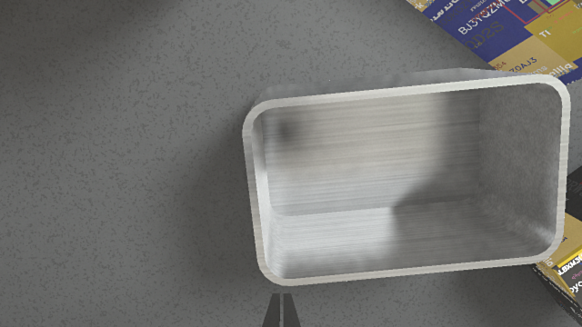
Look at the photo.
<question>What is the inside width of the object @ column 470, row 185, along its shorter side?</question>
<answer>approx. 68 mm</answer>
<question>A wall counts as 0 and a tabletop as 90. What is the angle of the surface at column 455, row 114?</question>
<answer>approx. 90°</answer>
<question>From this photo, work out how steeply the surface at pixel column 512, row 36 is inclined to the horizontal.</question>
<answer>approx. 57°</answer>
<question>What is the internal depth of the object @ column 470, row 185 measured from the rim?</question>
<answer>approx. 71 mm</answer>
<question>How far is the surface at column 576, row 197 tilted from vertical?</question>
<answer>approx. 0°</answer>
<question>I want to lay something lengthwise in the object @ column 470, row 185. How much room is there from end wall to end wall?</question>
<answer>approx. 114 mm</answer>
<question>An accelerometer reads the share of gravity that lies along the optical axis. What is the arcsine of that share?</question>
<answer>approx. 76°</answer>
